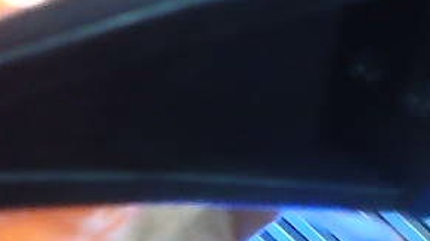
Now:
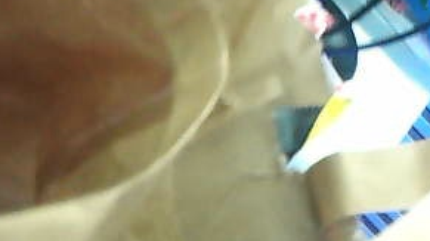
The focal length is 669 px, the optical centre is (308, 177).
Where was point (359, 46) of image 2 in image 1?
hidden
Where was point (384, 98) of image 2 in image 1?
hidden
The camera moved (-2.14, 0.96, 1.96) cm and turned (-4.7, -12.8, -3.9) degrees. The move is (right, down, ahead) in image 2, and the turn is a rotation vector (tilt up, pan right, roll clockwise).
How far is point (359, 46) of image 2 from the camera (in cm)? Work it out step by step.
Same point in image 1: hidden, so can't triangulate
Depth by eye ≈ 64.3 cm
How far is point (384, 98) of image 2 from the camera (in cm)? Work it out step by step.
Same point in image 1: hidden, so can't triangulate
Depth by eye ≈ 65.3 cm
